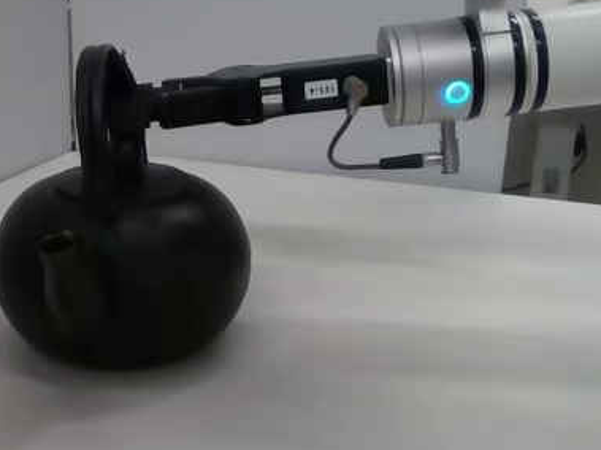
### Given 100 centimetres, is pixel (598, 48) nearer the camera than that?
yes

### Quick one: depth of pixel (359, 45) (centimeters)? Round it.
81 centimetres

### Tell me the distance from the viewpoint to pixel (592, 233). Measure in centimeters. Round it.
72 centimetres

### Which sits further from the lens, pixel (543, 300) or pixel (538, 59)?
pixel (543, 300)

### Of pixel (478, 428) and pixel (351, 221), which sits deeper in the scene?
pixel (351, 221)

